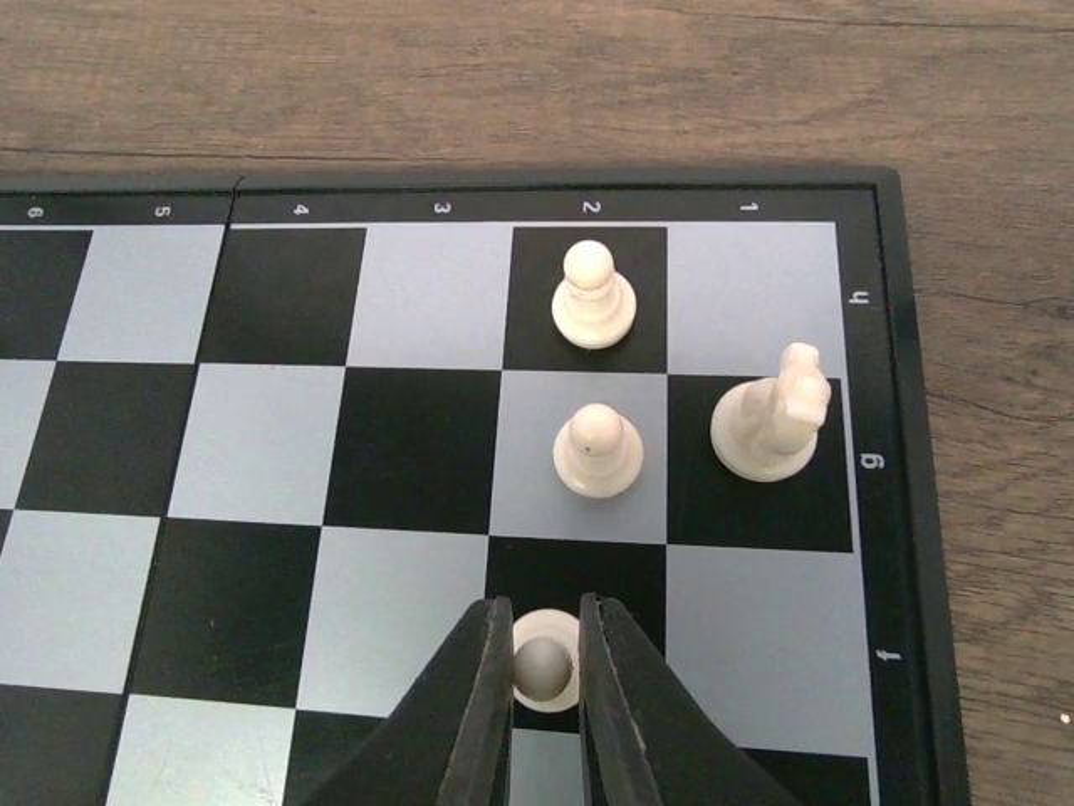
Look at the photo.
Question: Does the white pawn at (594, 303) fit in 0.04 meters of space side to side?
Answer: yes

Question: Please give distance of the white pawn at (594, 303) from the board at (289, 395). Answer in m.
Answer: 0.063 meters

